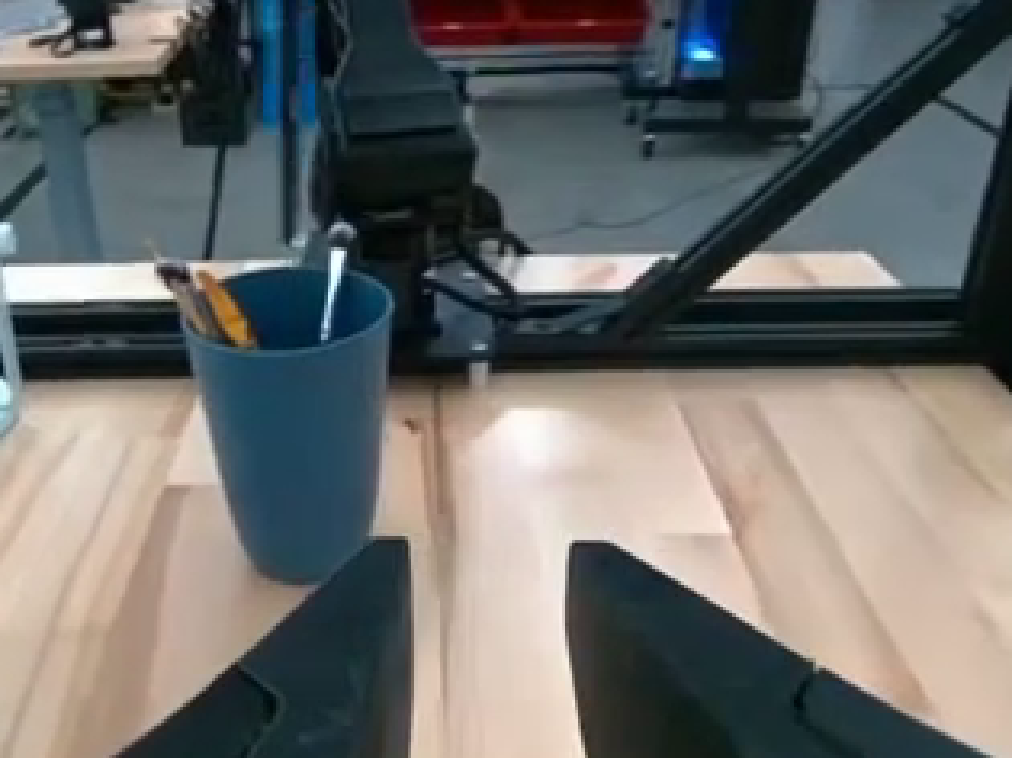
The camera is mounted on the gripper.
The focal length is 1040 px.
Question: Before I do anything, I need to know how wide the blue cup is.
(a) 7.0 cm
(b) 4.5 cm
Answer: a

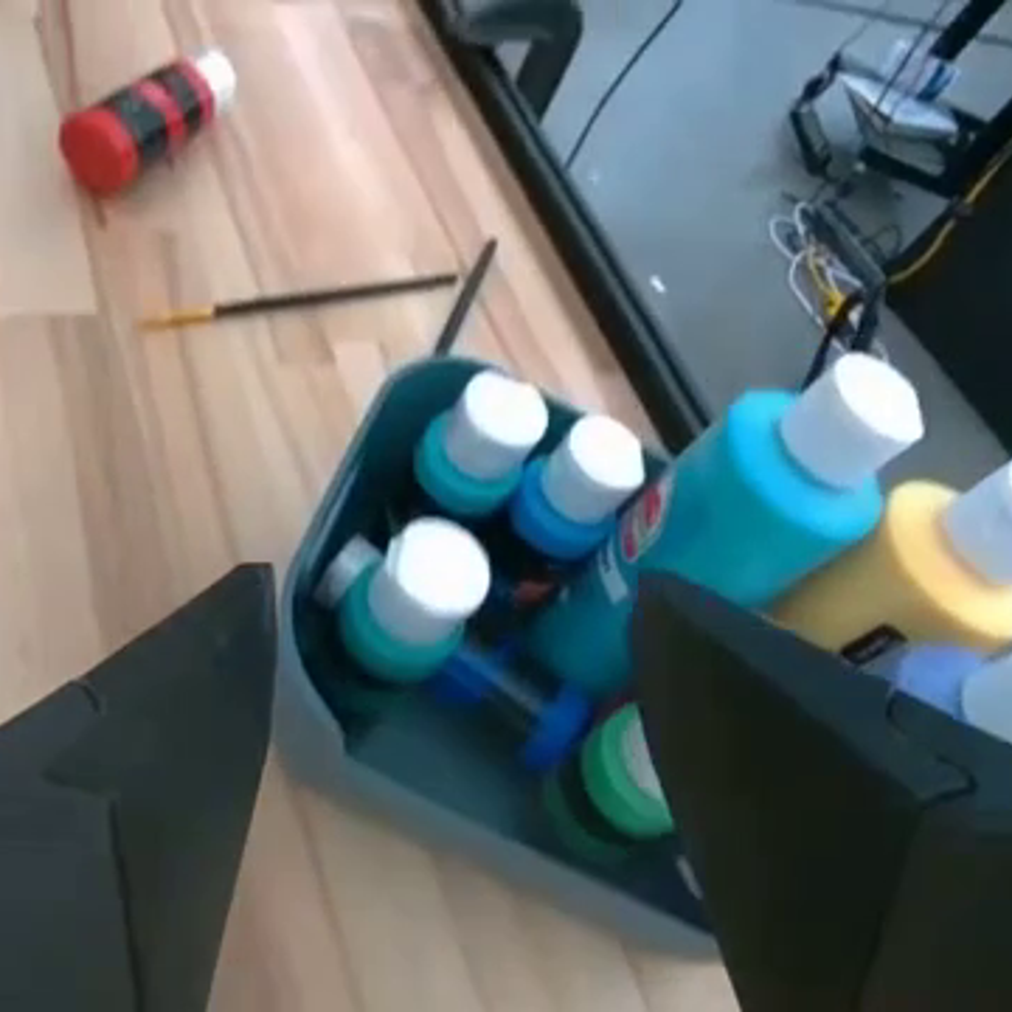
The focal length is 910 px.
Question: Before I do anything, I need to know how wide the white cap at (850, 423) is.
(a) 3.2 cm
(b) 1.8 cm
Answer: a

